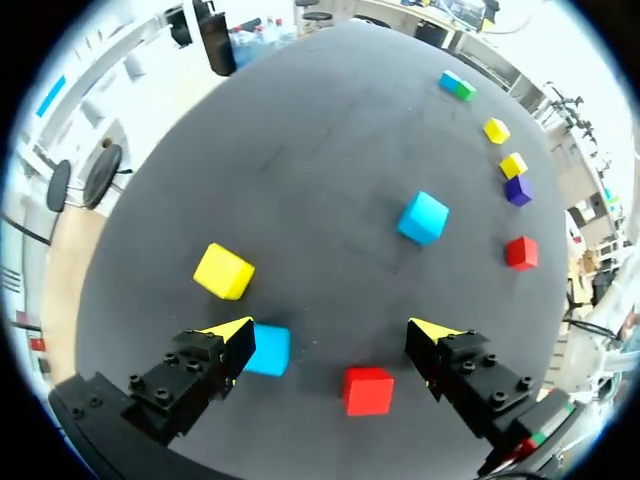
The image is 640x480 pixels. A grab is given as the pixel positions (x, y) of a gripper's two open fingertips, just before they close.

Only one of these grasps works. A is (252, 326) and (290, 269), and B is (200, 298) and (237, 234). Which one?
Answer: B

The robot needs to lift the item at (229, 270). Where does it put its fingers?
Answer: [[207, 313], [250, 232]]

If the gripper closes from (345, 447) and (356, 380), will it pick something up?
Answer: No

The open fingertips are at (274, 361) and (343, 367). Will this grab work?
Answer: No

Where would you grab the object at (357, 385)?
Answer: [[329, 386], [394, 384]]

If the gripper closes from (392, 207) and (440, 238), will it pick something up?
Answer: Yes

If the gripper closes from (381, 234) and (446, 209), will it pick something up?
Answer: Yes

